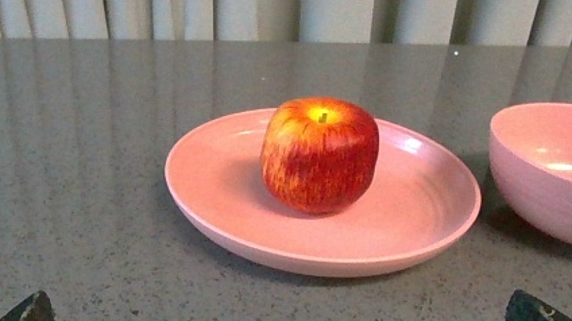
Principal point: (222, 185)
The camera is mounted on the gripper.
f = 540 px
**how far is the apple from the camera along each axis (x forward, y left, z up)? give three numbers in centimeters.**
(30.0, -5.5, 2.3)

